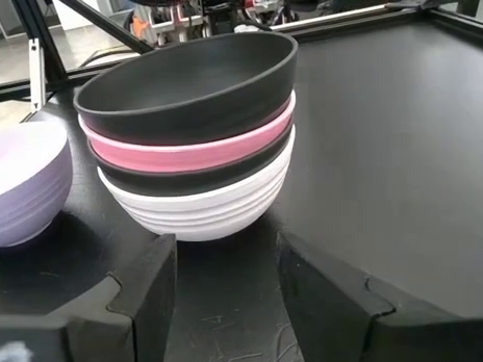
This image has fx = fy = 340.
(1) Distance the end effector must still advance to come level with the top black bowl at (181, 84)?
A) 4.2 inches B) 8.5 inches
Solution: B
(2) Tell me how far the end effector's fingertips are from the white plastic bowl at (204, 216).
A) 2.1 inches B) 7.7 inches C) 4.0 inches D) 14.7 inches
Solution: C
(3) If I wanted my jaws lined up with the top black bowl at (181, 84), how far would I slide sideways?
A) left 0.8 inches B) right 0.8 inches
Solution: A
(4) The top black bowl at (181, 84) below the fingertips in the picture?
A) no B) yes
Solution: A
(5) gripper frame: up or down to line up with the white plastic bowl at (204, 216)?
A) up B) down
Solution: B
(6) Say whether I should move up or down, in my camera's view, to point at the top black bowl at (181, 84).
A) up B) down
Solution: A
